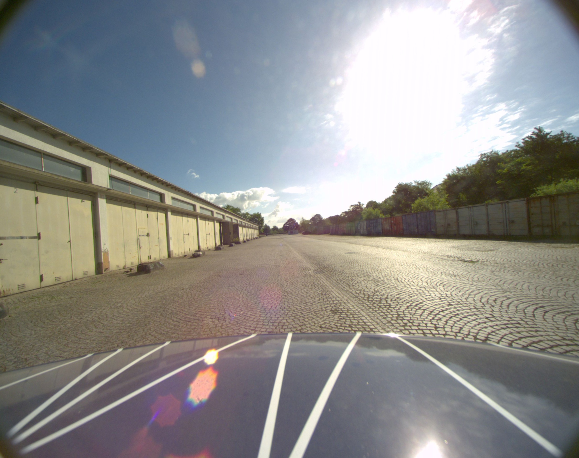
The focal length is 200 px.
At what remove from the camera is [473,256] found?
388 inches

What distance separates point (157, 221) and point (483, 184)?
165 ft

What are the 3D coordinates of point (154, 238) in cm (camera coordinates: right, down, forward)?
(-904, 46, 1346)

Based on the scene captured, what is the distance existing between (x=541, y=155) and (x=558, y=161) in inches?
68.9

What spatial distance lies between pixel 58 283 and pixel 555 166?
146ft

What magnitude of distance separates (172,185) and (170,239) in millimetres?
4097

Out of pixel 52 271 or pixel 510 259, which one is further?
pixel 510 259

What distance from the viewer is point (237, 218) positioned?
141 ft

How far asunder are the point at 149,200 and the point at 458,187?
164ft

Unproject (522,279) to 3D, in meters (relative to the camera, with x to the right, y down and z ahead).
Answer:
(6.54, 1.36, 5.73)

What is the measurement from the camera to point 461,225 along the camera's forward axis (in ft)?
58.0

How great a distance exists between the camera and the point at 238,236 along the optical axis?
38.8m

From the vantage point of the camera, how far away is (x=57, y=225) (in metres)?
7.55

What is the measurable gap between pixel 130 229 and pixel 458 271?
15474 mm

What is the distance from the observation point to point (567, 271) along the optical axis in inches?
243

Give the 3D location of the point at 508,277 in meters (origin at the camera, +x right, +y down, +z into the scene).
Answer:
(6.42, 1.36, 6.00)

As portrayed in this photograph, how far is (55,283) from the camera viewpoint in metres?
7.40

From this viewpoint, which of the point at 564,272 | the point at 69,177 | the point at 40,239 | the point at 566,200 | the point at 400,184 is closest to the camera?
the point at 564,272

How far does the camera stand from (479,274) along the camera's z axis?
21.3 feet

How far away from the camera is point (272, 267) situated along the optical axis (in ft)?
33.7

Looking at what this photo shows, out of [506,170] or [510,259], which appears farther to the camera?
[506,170]

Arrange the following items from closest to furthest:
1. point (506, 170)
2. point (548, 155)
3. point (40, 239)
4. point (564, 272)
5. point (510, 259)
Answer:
point (564, 272), point (40, 239), point (510, 259), point (548, 155), point (506, 170)
